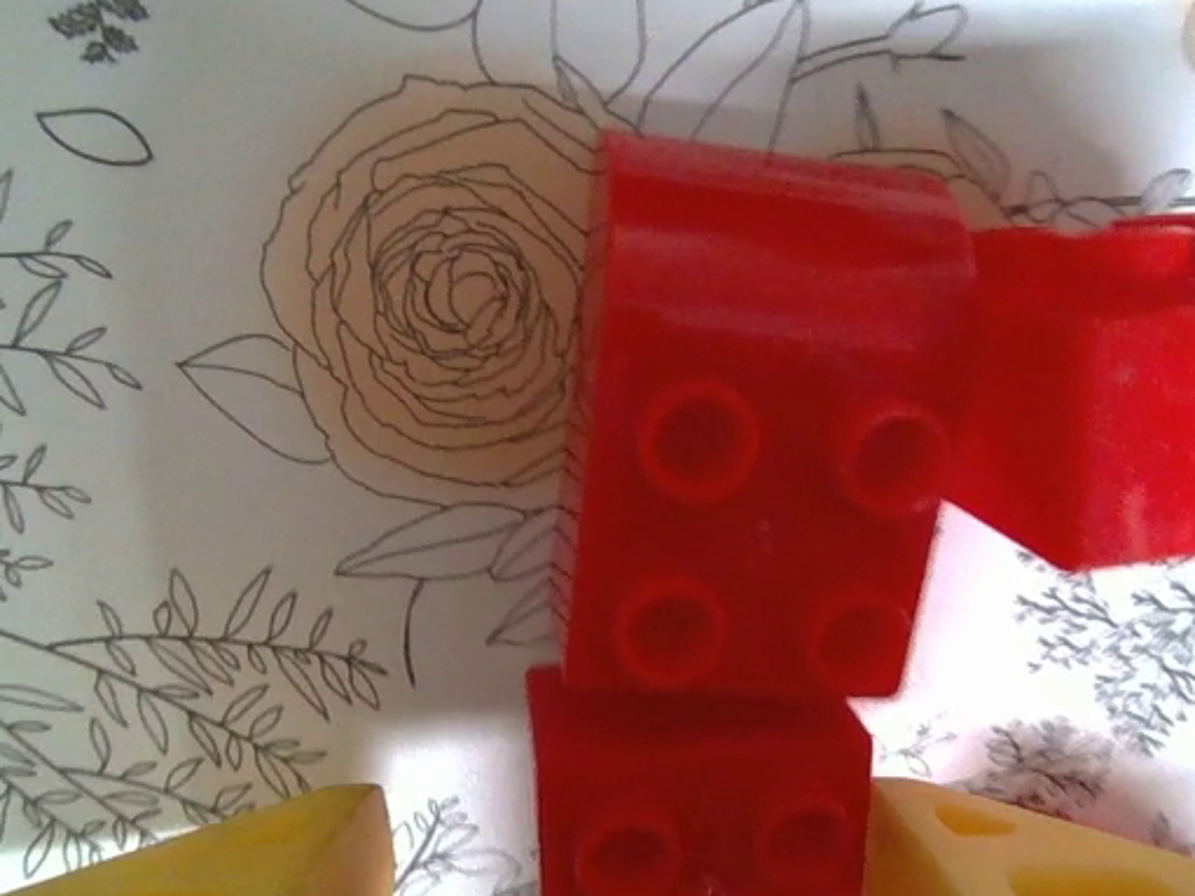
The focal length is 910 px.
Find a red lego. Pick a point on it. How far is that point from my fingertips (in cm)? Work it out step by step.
Where the fingertips would meet: pixel (624, 821), depth ≈ 9.4 cm
Red lego: pixel (698, 885), depth ≈ 8.6 cm
Ahead = object depth − fingertip depth = 8.6 − 9.4 = -0.8 cm
Right of the fingertips ≈ 0.7 cm
Down from the fingertips ≈ 0.3 cm
Distance = √(ahead² + right² + down²) = √((-0.8)² + 0.7² + 0.3²) = 1.1 cm
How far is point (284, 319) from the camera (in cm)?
8.6
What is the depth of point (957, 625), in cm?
10.4
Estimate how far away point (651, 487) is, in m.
0.075
